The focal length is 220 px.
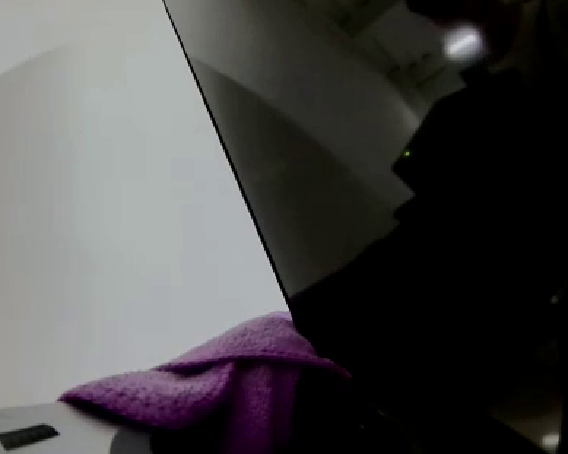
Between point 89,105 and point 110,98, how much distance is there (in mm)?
29

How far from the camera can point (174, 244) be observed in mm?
206

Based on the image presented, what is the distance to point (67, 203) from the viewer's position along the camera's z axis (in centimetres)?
16.2

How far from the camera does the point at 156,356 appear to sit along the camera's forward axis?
0.16 m

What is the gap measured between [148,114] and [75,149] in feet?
0.33

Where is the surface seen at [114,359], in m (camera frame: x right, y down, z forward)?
(-0.148, 0.115, 0.141)

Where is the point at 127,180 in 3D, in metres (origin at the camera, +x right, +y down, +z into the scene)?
(-0.167, -0.054, 0.205)

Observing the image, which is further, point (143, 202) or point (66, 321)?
point (143, 202)

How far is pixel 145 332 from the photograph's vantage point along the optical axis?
164mm

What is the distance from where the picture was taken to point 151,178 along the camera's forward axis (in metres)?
0.22

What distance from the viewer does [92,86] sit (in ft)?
0.68

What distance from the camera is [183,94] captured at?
0.28m

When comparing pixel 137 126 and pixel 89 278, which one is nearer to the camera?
pixel 89 278

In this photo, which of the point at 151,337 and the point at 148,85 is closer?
the point at 151,337

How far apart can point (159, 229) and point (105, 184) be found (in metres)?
0.08

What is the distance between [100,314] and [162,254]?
0.270 feet

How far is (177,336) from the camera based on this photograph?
17.8cm

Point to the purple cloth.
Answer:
(234,402)
